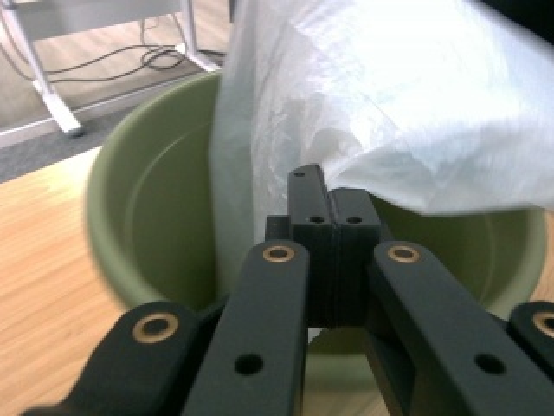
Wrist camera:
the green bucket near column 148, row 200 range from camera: 22 cm
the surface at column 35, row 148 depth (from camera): 149 cm
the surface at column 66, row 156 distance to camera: 147 cm
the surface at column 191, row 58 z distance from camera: 203 cm
